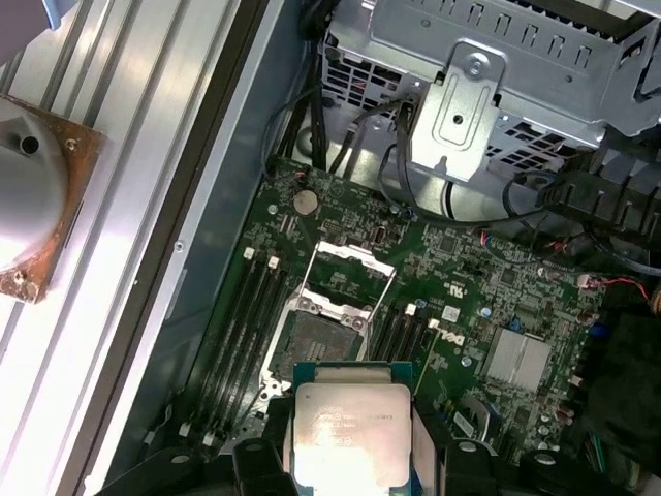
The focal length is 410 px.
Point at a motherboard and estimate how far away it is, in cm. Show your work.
Pixel: (336, 276)
Endpoints: (220, 292), (570, 414)
Size in the image = sqrt((570 - 220)^2 + (414 - 292)^2) = 371 px
True size ≈ 30.6 cm
Distance = focal length * true size / size in the image = 410 * 30.6 / 371 = 33.8 cm
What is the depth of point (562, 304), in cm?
34.5
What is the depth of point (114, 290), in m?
0.357
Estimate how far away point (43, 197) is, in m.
0.321
